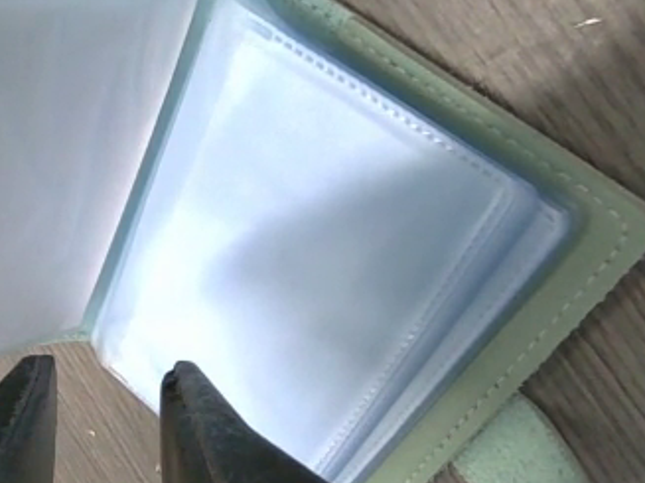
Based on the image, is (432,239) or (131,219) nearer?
(432,239)

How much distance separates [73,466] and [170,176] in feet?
0.37

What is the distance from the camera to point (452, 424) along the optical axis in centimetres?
16.1

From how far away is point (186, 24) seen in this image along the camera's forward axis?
0.15m

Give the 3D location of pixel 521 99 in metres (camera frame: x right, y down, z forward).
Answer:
(0.029, -0.022, 0.142)

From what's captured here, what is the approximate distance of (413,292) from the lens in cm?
15.0

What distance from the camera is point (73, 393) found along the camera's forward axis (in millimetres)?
228

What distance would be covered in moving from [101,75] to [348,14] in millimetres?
43

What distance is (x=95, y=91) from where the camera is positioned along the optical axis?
15.0 centimetres

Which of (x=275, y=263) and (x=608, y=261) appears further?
(x=275, y=263)

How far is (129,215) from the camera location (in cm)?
17.9

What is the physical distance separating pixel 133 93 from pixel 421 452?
0.282 ft

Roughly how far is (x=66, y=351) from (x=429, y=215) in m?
0.12

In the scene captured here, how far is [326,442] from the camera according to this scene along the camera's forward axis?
170 mm

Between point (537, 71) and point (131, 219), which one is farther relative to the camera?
point (131, 219)

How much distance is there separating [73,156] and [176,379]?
53mm

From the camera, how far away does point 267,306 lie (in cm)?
16.7

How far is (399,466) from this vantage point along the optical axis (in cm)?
16.9

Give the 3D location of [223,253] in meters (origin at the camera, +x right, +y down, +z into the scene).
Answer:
(-0.020, 0.002, 0.169)

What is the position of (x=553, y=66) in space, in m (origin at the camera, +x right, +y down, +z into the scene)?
(0.033, -0.026, 0.139)

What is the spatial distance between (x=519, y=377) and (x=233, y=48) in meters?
0.07
